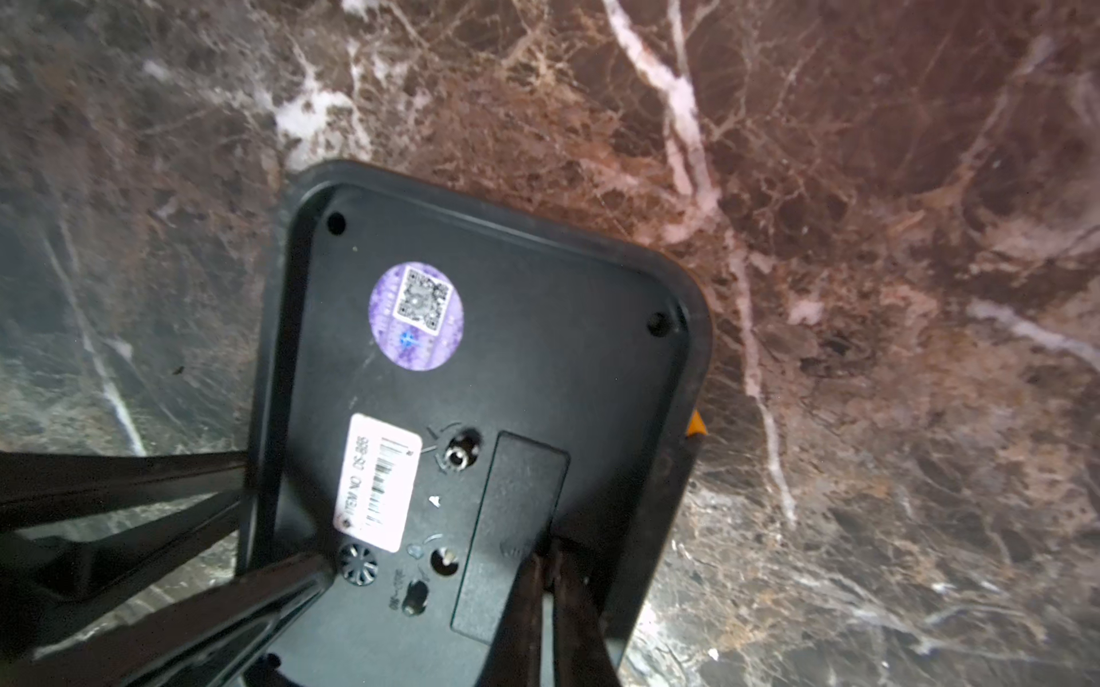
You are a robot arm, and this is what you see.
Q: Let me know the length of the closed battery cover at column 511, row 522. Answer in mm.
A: I make the closed battery cover at column 511, row 522 about 53 millimeters.
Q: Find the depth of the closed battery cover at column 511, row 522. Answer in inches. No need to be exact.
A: Close to 4 inches.
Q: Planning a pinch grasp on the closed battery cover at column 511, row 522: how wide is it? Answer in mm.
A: 15 millimeters wide.
